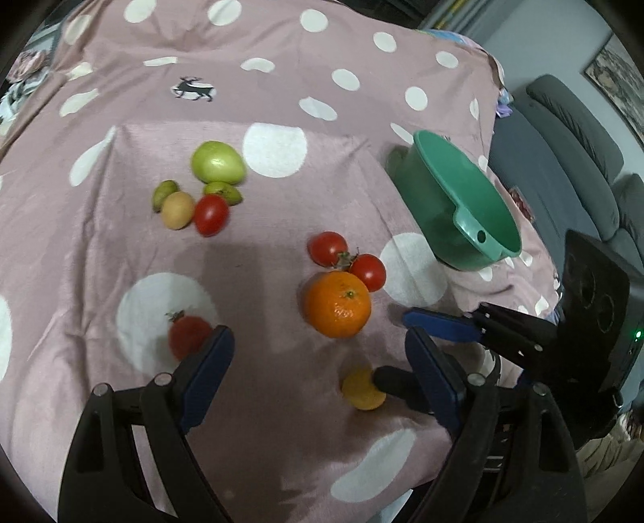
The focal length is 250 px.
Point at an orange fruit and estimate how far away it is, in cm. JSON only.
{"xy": [336, 302], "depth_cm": 14.6}
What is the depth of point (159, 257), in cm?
14.3
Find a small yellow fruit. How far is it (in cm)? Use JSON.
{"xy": [177, 209], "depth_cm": 14.7}
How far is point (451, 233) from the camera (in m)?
0.222
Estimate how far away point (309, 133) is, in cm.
24.1
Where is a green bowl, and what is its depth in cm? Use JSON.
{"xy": [466, 222], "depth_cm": 19.6}
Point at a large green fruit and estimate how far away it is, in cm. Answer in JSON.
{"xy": [215, 160], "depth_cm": 17.2}
